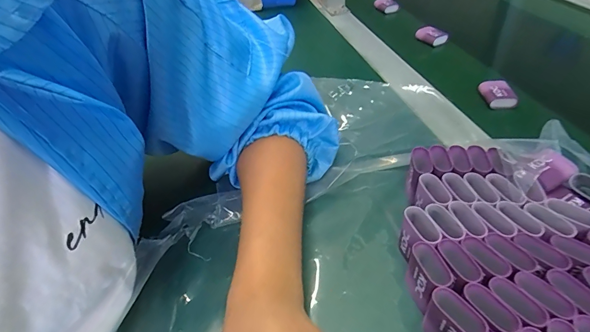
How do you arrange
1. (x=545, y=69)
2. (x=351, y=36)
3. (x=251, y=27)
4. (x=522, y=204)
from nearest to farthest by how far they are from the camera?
(x=522, y=204), (x=251, y=27), (x=351, y=36), (x=545, y=69)

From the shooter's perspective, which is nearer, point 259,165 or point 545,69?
point 259,165

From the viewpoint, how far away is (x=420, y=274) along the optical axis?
0.791 ft

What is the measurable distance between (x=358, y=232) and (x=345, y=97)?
19.1 cm

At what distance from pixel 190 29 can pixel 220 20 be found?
2.8cm

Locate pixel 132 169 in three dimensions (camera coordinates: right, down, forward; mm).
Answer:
(-97, 2, 217)

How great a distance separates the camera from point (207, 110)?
267mm

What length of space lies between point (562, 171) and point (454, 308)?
0.174 metres

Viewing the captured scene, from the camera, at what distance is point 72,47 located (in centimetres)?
17.7

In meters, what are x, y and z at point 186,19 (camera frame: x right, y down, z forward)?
(-0.071, -0.096, 0.236)

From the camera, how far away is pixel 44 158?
177 mm

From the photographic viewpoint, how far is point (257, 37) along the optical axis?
0.295 metres

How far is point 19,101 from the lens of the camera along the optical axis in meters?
0.162

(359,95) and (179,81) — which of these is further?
(359,95)

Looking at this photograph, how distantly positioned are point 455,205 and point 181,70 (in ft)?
0.734

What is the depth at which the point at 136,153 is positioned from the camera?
0.217 m

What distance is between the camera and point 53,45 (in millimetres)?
172

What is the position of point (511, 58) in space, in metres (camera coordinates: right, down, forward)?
(0.507, -0.251, 0.829)

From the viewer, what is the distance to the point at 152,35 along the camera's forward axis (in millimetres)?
216

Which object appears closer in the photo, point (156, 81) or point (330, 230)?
point (156, 81)

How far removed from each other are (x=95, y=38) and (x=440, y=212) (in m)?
0.249

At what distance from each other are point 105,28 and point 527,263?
28.8 centimetres

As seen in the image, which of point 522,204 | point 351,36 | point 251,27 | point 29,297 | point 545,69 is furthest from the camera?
point 545,69
